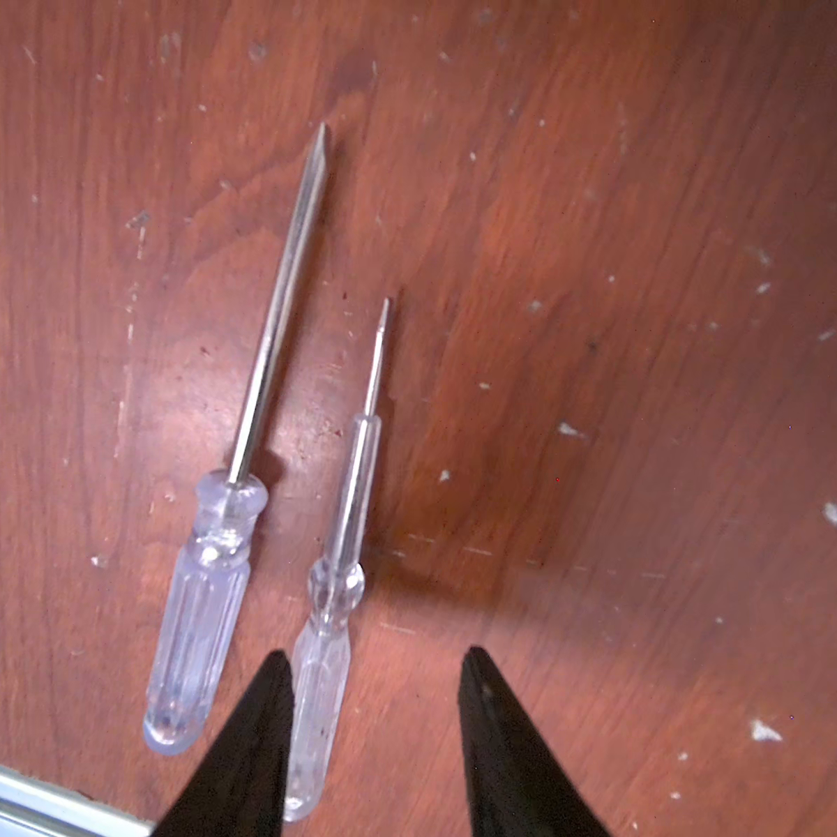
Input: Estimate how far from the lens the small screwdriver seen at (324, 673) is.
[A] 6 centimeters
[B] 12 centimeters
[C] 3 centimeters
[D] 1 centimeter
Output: [B]
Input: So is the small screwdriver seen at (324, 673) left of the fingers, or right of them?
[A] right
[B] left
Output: [B]
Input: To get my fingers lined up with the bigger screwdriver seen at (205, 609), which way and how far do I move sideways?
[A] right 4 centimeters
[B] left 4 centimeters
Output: [B]
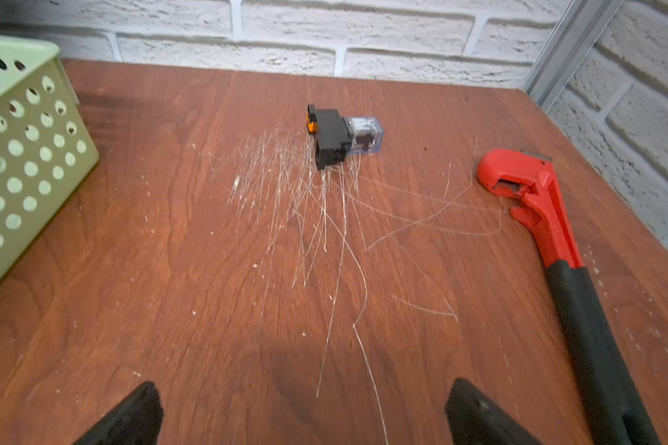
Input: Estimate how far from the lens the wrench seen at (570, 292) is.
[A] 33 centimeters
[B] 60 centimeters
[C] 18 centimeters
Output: [C]
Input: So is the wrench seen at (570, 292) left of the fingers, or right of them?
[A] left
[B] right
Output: [B]
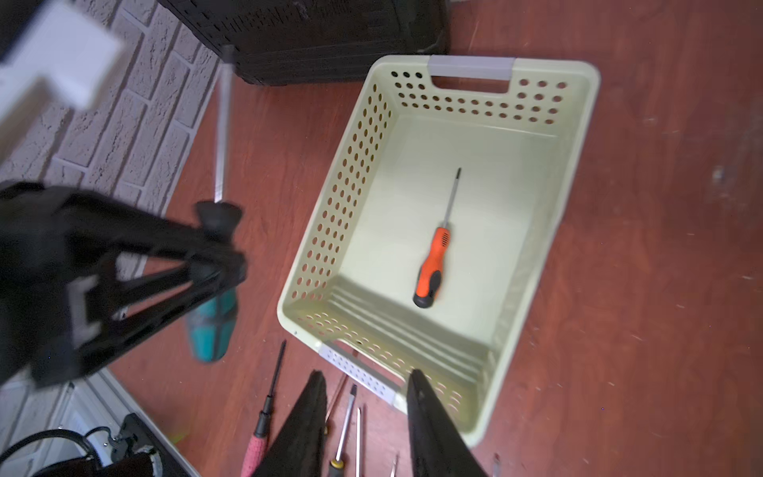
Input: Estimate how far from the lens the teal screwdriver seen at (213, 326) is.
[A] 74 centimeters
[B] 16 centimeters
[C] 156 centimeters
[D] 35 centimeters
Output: [B]
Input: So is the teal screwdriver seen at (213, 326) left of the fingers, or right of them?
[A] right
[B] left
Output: [B]
